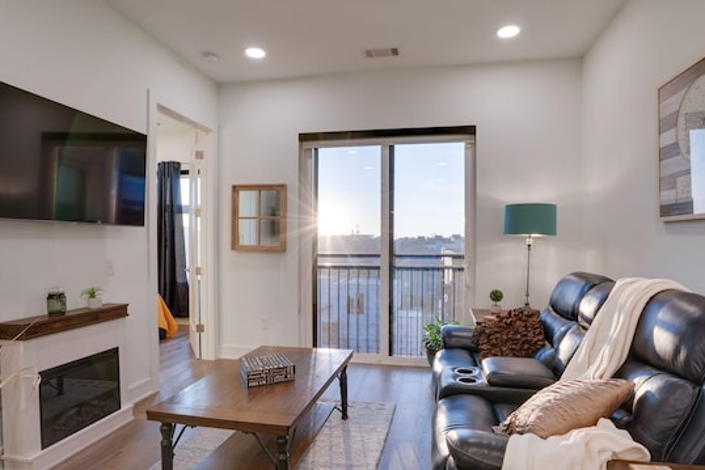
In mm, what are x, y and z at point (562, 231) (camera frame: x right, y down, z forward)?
(1919, -33, 3638)

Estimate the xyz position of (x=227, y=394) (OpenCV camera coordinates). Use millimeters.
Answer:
(-627, 806, 2031)

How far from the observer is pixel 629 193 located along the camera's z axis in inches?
105

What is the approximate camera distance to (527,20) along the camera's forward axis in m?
3.06

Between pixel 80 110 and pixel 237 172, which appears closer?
pixel 80 110

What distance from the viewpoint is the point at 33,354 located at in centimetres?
221

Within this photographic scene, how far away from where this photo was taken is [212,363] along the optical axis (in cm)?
415

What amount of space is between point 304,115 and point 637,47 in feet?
9.25

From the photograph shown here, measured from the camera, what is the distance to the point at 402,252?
4154mm

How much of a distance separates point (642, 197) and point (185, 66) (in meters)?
3.84

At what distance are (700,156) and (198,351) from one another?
443cm

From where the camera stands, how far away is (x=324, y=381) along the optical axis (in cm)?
220

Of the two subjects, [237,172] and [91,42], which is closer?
[91,42]

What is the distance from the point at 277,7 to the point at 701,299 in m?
3.01

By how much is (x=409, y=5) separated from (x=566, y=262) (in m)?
2.53

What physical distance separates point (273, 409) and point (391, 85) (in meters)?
3.21

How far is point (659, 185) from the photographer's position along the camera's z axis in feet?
7.34

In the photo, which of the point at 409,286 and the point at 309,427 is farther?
the point at 409,286

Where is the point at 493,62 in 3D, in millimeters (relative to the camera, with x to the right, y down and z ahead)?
(1309, -1597, 3770)

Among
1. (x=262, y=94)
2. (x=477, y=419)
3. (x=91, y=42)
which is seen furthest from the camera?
(x=262, y=94)

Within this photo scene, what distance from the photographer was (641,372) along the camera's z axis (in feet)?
4.85

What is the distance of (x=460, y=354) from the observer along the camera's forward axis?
8.69 feet

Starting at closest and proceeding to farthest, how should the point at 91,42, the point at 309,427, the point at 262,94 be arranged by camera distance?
1. the point at 309,427
2. the point at 91,42
3. the point at 262,94
